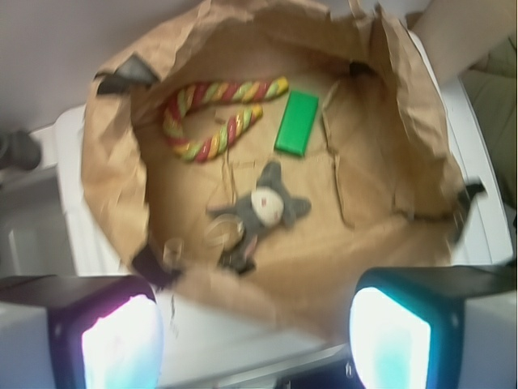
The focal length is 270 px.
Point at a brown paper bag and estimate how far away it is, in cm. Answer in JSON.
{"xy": [378, 174], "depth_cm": 26.4}
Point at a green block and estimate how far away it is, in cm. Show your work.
Pixel: (295, 127)
Edge pixels: (288, 152), (305, 93)
Apparent span = √((305 − 288)² + (152 − 93)²) = 61 px
Real span ≈ 6.1 cm
Distance from the camera = focal length × real span / apparent span = 270 × 6.1 / 61 = 27.0 cm
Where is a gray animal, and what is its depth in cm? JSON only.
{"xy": [267, 206], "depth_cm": 21.9}
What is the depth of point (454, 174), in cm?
15.6
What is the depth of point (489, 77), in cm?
39.3
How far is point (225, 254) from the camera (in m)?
0.24
